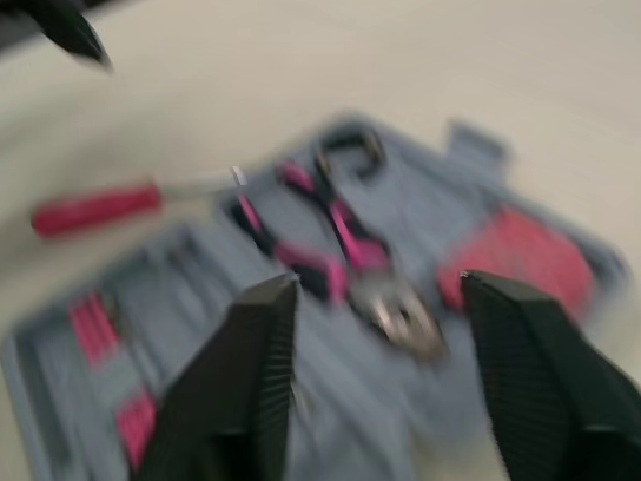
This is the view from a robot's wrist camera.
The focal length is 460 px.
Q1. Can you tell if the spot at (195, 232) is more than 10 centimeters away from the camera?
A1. Yes.

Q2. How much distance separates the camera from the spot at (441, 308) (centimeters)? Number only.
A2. 21.7

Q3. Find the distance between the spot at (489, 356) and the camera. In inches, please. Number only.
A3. 3.5

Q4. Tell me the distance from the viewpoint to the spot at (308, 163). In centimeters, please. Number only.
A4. 30.5

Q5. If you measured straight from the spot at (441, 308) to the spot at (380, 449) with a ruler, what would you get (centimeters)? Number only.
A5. 7.1

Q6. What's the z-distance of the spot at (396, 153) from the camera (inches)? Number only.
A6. 11.5

